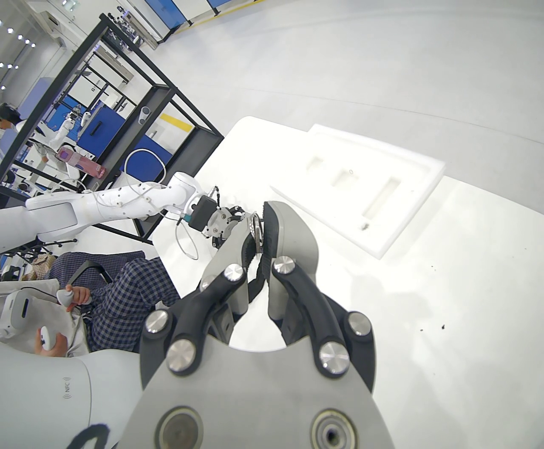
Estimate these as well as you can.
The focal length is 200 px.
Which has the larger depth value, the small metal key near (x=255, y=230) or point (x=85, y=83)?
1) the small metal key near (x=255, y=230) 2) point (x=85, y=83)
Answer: 2)
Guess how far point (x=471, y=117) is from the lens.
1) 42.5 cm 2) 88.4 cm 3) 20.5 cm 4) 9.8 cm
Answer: 2)
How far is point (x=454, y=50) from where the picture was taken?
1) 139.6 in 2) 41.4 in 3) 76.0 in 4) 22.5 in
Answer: 2)
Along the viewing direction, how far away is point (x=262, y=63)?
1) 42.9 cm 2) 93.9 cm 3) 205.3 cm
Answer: 3)
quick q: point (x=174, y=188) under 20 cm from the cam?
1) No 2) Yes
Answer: 1)
